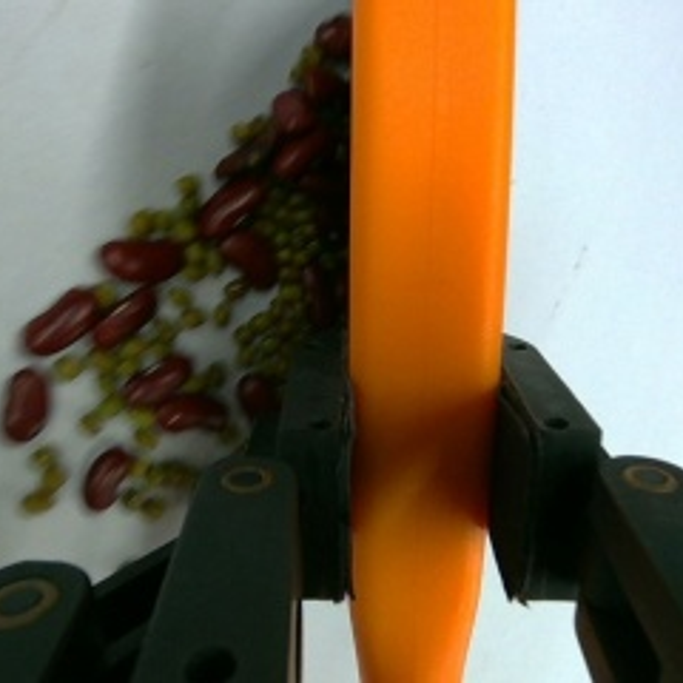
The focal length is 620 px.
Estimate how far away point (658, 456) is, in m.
0.271
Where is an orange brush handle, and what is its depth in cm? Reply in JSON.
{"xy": [433, 64], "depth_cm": 7.5}
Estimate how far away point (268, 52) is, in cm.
12.4
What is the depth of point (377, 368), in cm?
8.1
